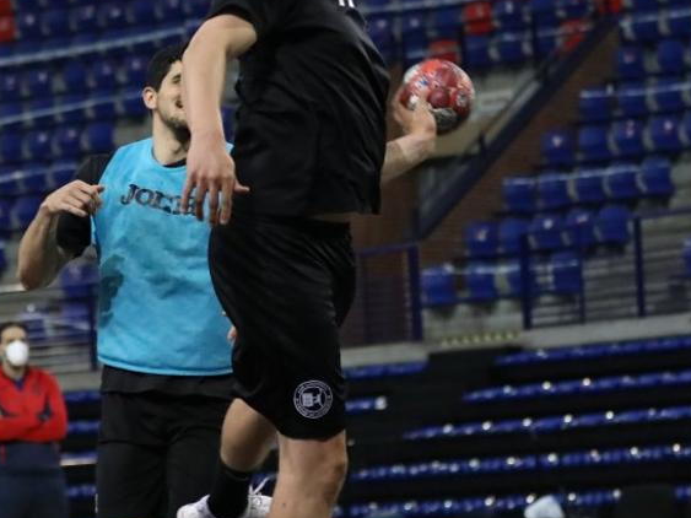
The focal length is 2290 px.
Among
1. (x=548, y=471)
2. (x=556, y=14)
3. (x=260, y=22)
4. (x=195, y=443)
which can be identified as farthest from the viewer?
(x=556, y=14)

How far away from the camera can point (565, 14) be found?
25260mm

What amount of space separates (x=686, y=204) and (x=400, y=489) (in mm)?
5002

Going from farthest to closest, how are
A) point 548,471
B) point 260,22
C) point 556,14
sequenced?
point 556,14 → point 548,471 → point 260,22

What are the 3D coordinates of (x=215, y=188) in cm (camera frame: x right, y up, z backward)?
(-29, 16, -507)

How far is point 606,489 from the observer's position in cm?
1833

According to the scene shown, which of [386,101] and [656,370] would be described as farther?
[656,370]

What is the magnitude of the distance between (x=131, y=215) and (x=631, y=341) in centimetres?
1298

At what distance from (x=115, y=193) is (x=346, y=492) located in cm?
1284

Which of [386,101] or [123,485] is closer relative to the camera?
[386,101]

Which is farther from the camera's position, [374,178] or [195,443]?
[195,443]

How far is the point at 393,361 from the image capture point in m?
20.9

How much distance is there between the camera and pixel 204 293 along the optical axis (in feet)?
22.3

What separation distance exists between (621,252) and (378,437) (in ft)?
10.3

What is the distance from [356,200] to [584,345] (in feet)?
47.5

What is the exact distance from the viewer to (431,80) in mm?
6270

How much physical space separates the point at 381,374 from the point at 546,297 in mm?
1784

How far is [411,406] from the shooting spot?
19976mm

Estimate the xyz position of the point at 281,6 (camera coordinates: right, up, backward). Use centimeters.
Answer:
(-15, 60, -550)

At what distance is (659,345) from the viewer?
62.3ft

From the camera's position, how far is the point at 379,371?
2065 cm

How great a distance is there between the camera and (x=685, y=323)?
19.3 m

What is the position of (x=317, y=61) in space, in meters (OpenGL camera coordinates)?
(-0.07, 0.47, -5.52)
